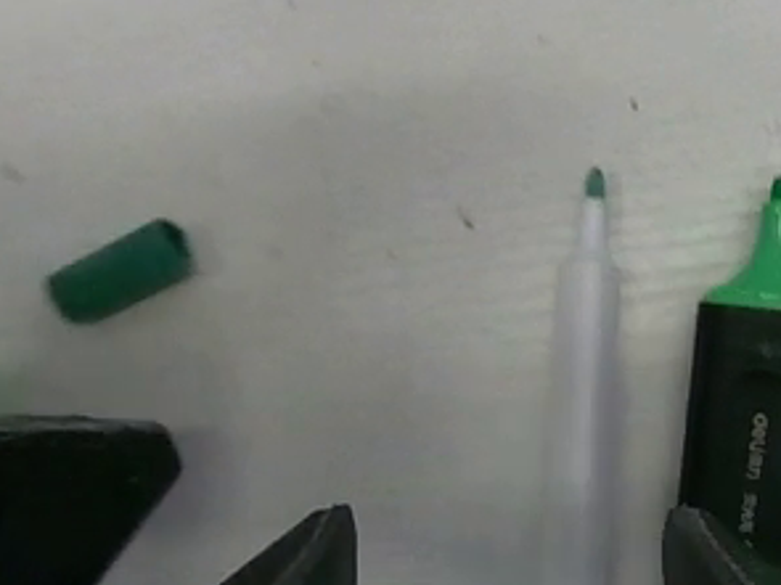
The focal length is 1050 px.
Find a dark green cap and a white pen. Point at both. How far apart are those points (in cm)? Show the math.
Dark green cap: at (123, 271), depth ≈ 22.5 cm
White pen: at (575, 456), depth ≈ 21.7 cm
Gap across the image ≈ 10.5 cm
Depth gap = 22.5 − 21.7 = 0.8 cm
Straight-line distance = √(gap across the image² + depth gap²) = √(10.5² + 0.8²) = 10.5 cm
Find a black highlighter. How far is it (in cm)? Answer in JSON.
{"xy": [761, 390], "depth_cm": 19.8}
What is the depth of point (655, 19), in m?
0.216
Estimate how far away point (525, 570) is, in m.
0.219
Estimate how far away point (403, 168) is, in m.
0.224
